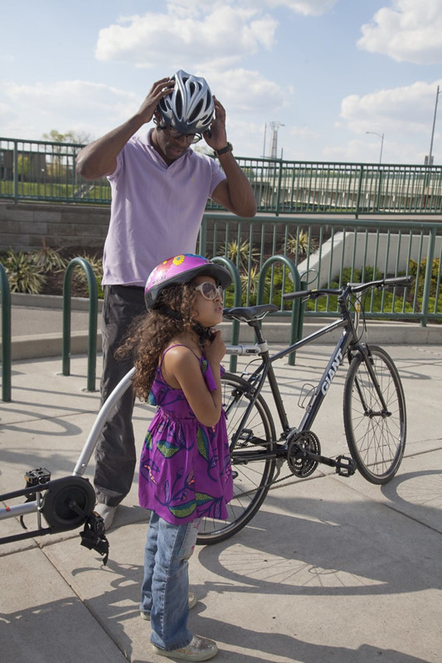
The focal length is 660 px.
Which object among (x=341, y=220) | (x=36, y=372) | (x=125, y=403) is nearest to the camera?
(x=125, y=403)

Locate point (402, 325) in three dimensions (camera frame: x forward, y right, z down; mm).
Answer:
(8250, 2285, -75)

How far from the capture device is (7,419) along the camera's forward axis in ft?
15.6

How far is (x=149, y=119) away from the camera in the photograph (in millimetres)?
2990

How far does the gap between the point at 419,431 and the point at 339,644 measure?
268 centimetres

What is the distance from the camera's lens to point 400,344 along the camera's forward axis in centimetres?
815

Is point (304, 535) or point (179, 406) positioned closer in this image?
point (179, 406)

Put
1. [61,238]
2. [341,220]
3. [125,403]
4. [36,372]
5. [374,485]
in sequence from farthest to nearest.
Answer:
[61,238], [341,220], [36,372], [374,485], [125,403]

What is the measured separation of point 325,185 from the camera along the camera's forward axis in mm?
14414

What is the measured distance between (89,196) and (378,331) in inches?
297

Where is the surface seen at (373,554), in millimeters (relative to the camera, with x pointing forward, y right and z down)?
(3197, 745, 1086)

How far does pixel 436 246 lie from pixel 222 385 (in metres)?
8.33

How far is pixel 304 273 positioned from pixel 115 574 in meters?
2.96

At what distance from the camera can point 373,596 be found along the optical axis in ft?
9.38

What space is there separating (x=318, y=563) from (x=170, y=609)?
0.99 meters

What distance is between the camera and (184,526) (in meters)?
2.38

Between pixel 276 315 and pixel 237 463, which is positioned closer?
pixel 237 463

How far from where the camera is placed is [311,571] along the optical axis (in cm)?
304

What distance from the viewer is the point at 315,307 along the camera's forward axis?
25.4 feet

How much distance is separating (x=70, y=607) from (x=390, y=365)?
7.87 ft

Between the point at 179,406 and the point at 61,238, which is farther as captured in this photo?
the point at 61,238

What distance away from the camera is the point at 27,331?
26.3 feet

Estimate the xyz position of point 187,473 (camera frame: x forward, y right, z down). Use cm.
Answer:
(234, -12, 51)
